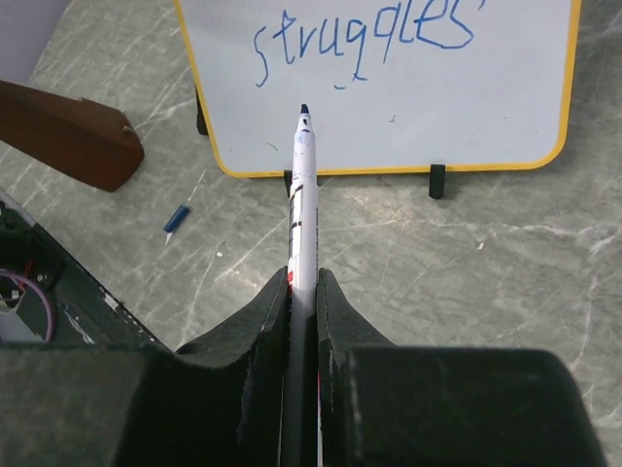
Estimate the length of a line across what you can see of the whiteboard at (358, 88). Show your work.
Real span ≈ 35.0 cm
Edge pixels: (197, 88), (570, 88)
Span in the image = 570 − 197 = 373 px
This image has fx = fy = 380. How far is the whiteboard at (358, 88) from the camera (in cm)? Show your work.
Depth = focal length × real span ÷ span in the image = 380 × 35.0 ÷ 373 = 35.7 cm
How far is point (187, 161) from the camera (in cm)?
51.1
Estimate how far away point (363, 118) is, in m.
0.356
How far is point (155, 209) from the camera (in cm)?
51.8
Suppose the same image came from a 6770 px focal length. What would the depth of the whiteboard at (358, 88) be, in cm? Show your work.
Depth = focal length × real span ÷ span in the image = 6770 × 35.0 ÷ 373 = 635.3 cm
